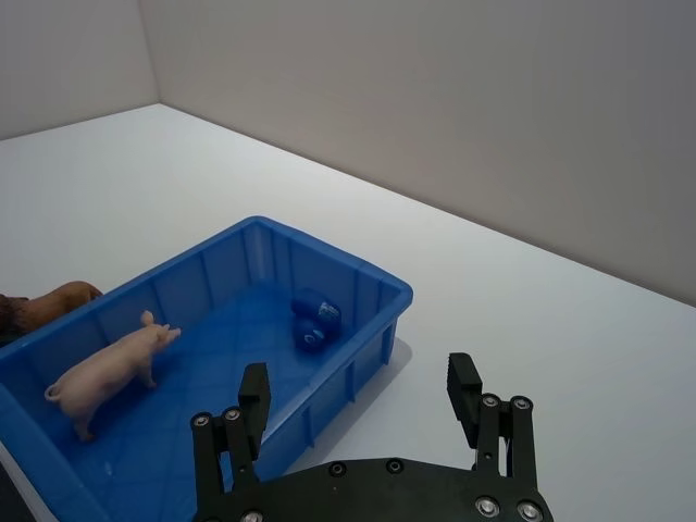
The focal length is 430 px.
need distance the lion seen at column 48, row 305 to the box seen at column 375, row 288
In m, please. 0.267 m
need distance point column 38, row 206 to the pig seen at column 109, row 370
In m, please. 0.374 m
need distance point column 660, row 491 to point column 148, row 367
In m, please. 0.364 m
